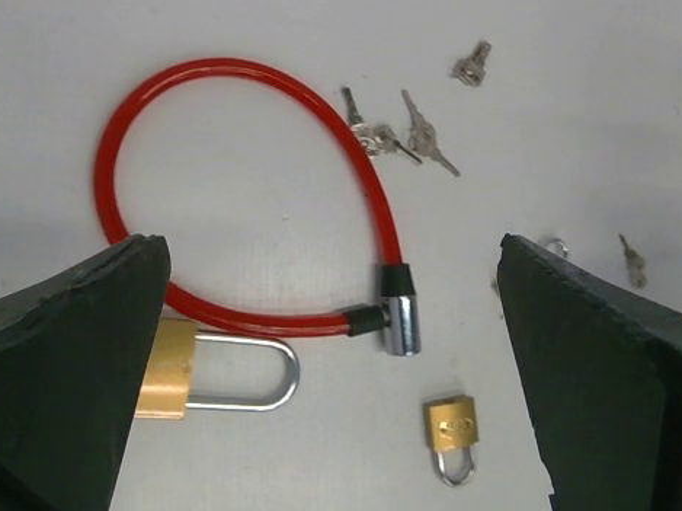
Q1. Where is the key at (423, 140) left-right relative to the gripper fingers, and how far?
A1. 2.7 inches to the right.

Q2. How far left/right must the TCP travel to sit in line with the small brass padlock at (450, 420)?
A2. 3.3 inches to the right.

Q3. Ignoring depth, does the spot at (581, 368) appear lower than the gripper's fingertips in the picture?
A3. Yes.

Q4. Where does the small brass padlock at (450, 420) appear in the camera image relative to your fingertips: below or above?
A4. Below.

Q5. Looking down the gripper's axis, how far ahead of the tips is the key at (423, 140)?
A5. 8.5 inches.

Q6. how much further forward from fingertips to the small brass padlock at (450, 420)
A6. 1.7 inches.

